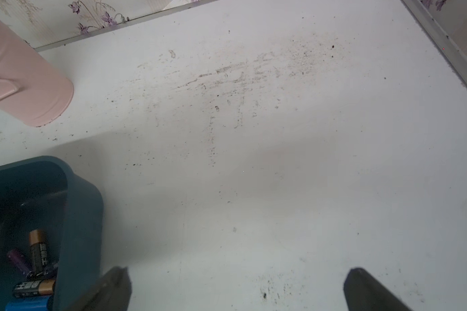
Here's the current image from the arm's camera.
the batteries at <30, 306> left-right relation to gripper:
left
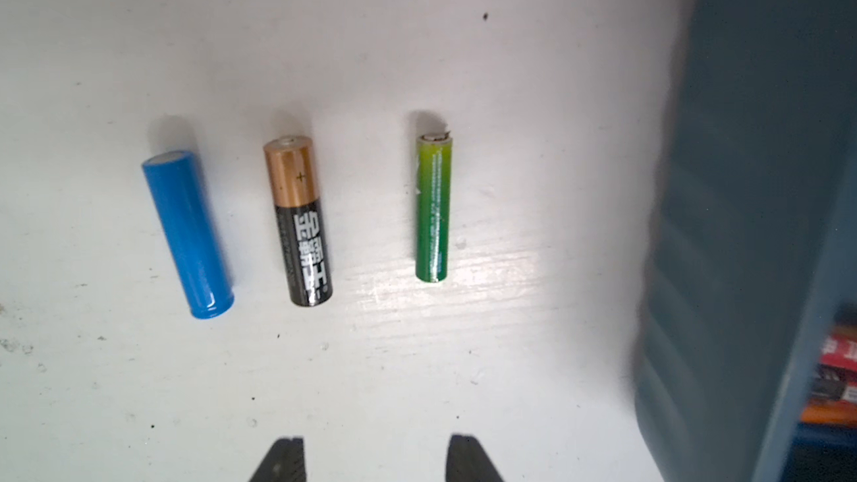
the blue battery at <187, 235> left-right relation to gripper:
left
